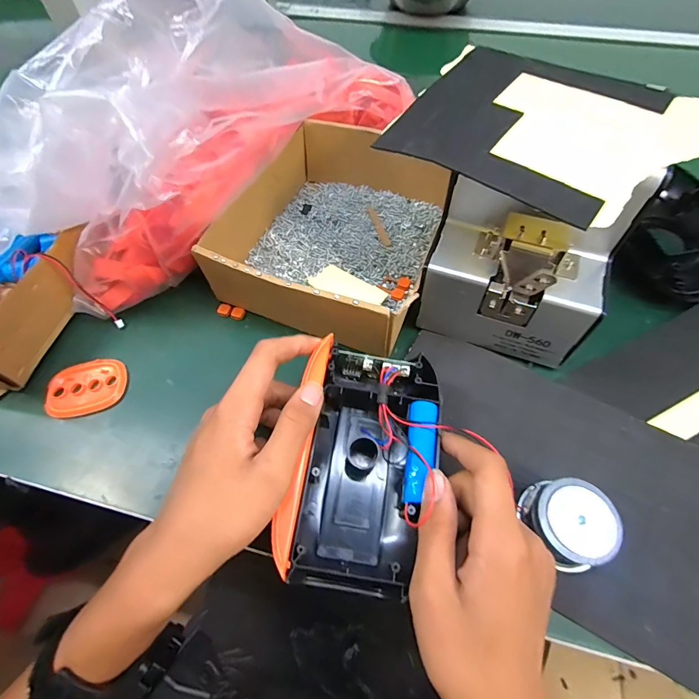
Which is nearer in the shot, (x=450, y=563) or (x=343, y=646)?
(x=450, y=563)

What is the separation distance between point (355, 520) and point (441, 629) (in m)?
0.081

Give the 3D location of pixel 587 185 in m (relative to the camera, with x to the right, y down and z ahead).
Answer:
(0.139, -0.096, 0.231)

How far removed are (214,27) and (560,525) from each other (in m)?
0.420

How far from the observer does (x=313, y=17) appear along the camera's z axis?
745mm

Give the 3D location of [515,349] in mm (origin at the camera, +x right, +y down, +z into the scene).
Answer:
(137, 0, 325)

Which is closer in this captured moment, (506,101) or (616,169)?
(616,169)

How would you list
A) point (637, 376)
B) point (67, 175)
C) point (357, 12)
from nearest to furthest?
point (67, 175)
point (637, 376)
point (357, 12)

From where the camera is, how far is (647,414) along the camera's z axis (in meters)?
0.311

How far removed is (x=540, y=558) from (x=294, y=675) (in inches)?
11.67

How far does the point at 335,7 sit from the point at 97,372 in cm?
82.8

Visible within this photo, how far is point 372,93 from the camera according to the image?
0.398 metres

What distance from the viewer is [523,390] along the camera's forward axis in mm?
323

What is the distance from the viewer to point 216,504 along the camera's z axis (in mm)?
206

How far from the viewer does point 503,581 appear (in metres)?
0.194

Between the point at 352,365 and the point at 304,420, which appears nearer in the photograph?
the point at 304,420

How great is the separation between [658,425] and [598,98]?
0.804ft

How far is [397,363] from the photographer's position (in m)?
0.279

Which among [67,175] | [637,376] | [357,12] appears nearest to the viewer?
[67,175]

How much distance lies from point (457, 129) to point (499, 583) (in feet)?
0.880

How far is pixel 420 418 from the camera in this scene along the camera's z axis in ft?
0.881

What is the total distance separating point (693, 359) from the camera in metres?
0.337

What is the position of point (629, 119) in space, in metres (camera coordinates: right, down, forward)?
(0.185, -0.152, 0.260)
